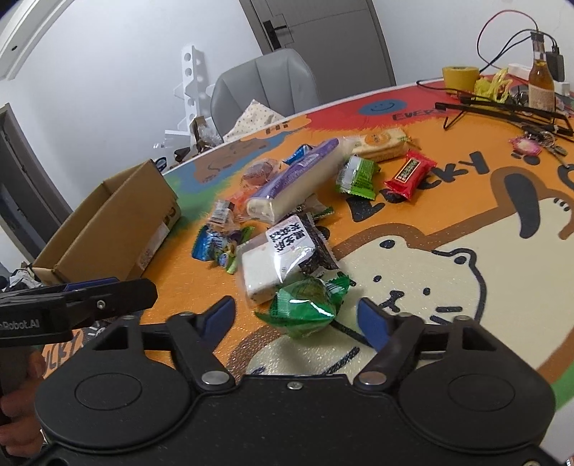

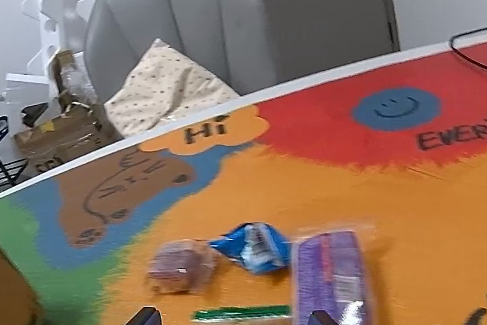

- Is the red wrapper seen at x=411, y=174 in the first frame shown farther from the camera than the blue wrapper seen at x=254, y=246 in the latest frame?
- No
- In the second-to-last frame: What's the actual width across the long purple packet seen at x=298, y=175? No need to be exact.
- 33 millimetres
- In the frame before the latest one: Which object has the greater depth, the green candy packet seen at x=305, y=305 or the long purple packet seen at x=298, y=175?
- The long purple packet
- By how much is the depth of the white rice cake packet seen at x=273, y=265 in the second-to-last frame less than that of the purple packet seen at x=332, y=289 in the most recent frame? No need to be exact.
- 42 millimetres
